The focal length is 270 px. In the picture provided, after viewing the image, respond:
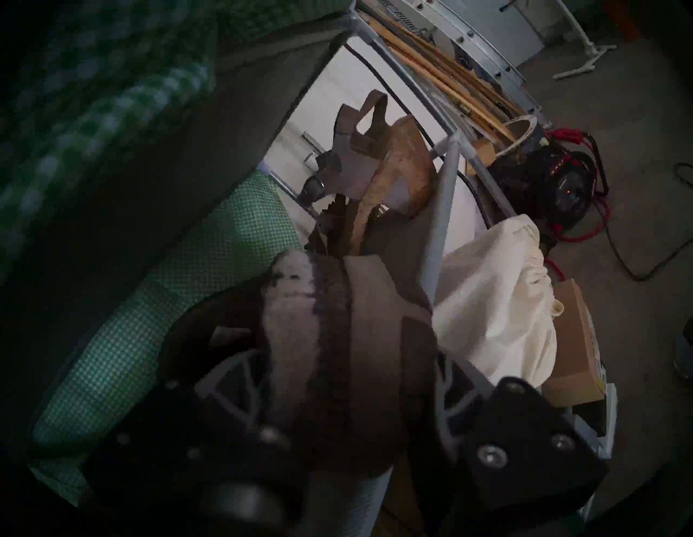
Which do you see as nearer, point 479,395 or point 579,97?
point 479,395

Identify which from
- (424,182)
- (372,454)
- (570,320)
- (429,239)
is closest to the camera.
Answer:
(372,454)

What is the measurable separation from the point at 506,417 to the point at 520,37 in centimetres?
408.5

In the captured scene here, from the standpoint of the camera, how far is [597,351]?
28.7cm

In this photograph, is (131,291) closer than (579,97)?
Yes

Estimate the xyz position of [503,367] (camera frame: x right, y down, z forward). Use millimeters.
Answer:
(129, 82, 201)

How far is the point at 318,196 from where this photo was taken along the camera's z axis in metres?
0.250

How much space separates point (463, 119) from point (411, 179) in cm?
129.3

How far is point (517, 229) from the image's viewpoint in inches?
9.90

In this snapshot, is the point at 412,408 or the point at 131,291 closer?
the point at 412,408

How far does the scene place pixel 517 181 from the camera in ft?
2.693

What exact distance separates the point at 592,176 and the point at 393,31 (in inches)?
47.30

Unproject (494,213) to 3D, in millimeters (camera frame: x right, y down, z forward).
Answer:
(701, -249, 1176)

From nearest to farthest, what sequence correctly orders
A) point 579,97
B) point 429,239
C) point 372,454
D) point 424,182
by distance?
point 372,454
point 429,239
point 424,182
point 579,97

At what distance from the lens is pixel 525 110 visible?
1453 mm

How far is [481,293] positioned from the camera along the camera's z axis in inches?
9.08

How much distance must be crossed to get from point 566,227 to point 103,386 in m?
1.283

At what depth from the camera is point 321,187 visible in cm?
24.2

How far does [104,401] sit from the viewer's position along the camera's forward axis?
0.234 meters

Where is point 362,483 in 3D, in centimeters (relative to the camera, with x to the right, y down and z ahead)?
(0.6, 7.6, 8.3)

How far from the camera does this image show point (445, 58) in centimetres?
129.7

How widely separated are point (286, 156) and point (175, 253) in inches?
12.40

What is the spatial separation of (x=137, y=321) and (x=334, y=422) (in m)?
0.304
